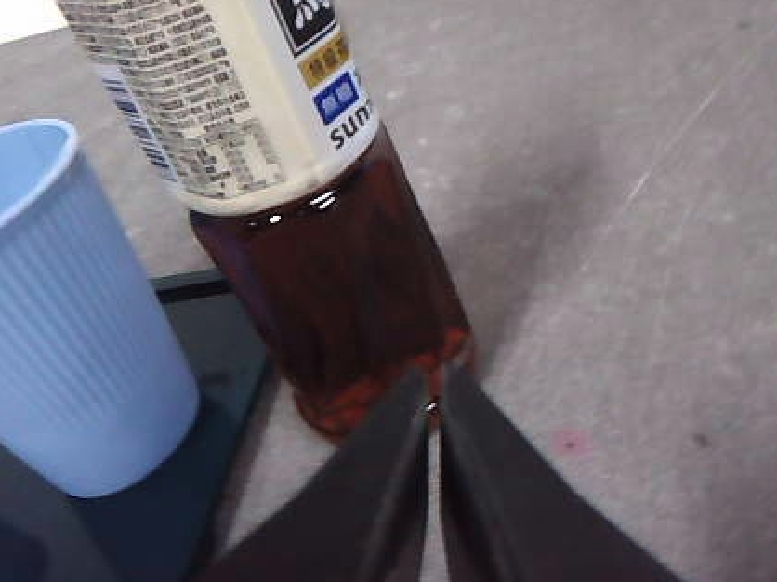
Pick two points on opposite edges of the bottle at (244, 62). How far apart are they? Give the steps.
Real span ≈ 5.6 cm
Edge pixels: (126, 122), (337, 16)
Span in pixels = √((337 - 126)² + (122 - 16)²) = 236 px
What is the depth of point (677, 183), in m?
0.329
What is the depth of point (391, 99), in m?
0.465
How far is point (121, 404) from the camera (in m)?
0.266
